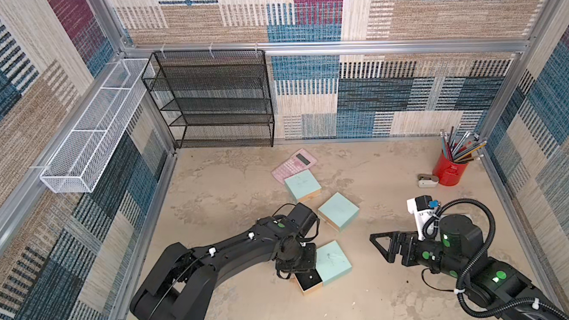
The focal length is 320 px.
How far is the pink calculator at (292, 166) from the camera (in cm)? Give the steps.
Opposite edges: (275, 178), (310, 154)
Physical size ≈ 15.5 cm
Size in pixels = sqrt((310 - 275)^2 + (178 - 154)^2) = 42 px
Depth = focal length * physical size / size in pixels = 320 * 15.5 / 42 = 118.1 cm
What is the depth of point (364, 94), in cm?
112.4
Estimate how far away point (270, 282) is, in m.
0.895
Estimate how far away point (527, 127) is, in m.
1.005
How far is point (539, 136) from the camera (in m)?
0.955
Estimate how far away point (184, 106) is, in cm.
113.3
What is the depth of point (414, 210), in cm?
69.2
